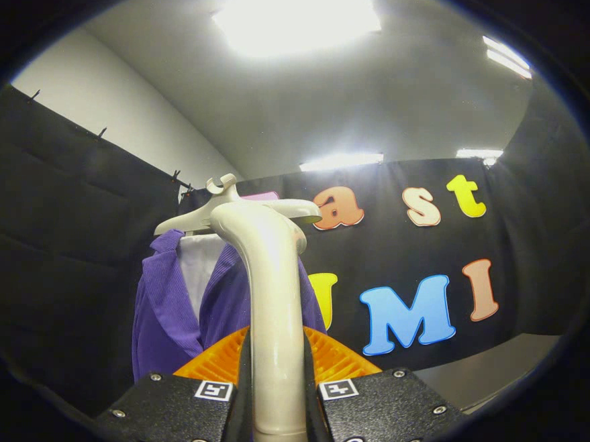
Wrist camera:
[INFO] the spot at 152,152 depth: 1.48 metres
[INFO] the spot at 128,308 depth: 0.64 metres
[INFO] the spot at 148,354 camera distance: 0.25 metres
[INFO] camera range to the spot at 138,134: 1.32 metres
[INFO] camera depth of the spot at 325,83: 1.72 metres
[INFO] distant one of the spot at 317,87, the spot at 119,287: the spot at 317,87
